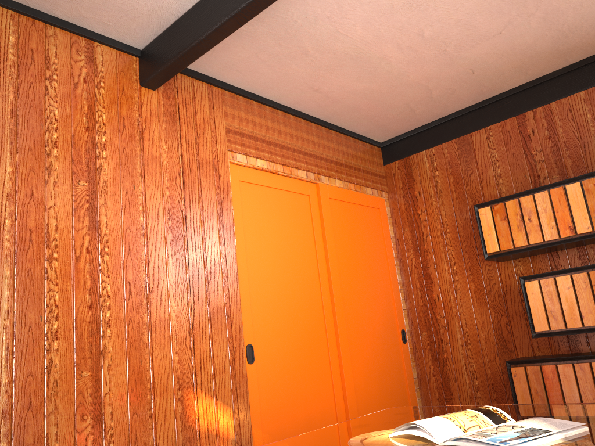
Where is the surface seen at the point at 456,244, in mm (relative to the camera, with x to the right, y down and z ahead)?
(1221, 167, 3958)

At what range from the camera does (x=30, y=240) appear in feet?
7.02

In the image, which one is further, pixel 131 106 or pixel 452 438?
pixel 131 106

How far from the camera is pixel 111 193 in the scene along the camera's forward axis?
247 cm

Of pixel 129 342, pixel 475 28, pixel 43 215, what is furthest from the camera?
pixel 475 28

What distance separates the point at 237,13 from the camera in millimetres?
2263

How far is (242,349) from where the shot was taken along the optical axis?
9.25ft

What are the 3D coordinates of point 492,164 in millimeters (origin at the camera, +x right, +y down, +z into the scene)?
(1449, -438, 3829)

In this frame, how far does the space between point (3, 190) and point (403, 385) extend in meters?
3.03

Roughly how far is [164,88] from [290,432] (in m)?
2.10

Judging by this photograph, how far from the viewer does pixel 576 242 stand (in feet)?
10.4

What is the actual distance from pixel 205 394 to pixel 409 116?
2600mm

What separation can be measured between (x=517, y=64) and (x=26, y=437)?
11.3ft

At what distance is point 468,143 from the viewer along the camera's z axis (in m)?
3.97

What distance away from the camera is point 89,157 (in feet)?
7.98

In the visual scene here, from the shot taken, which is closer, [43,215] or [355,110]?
[43,215]

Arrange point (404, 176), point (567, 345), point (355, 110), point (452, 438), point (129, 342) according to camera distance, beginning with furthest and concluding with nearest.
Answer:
point (404, 176), point (355, 110), point (567, 345), point (129, 342), point (452, 438)

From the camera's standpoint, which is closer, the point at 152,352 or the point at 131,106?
the point at 152,352

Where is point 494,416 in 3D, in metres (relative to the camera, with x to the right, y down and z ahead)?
(0.56, 0.55, 1.48)

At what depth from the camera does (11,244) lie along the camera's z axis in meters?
2.08

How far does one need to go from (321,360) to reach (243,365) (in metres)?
0.72

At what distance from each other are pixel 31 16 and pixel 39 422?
5.85ft

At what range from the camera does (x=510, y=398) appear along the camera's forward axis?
3.57 metres
